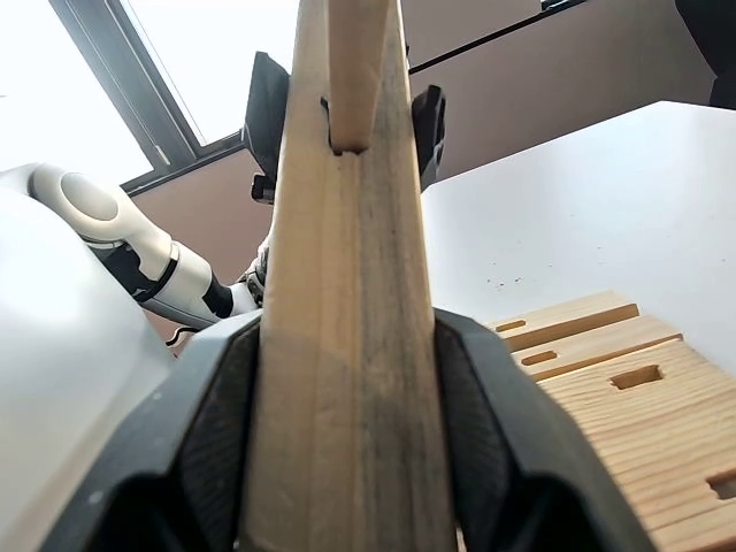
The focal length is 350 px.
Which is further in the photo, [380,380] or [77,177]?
[77,177]

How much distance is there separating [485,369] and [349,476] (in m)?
0.03

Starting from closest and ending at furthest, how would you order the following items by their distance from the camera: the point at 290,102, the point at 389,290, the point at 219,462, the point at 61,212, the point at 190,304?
the point at 219,462 < the point at 389,290 < the point at 290,102 < the point at 61,212 < the point at 190,304

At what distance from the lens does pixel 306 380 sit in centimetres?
7.8

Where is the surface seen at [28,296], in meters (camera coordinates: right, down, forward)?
(-0.225, 0.000, 0.233)

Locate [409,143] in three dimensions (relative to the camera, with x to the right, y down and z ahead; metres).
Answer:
(0.014, -0.046, 0.106)

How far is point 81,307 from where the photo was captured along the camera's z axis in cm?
26.7

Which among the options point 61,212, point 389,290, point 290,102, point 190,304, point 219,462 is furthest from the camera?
point 190,304

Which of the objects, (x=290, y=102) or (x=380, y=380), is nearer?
(x=380, y=380)

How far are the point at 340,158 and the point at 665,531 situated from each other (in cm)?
25.0

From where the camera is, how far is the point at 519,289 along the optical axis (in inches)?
16.58

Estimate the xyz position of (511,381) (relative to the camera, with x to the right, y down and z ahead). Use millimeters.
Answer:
(27, 16, 64)

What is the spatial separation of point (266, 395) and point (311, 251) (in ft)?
0.12

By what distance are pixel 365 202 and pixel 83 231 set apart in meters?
0.33

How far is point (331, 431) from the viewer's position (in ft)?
0.24

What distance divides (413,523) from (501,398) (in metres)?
0.03

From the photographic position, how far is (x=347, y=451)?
0.07 metres

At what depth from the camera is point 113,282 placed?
1.033 feet

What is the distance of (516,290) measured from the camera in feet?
1.38

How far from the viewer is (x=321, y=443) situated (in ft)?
0.24

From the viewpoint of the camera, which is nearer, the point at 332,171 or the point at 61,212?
the point at 332,171

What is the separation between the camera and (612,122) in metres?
0.72
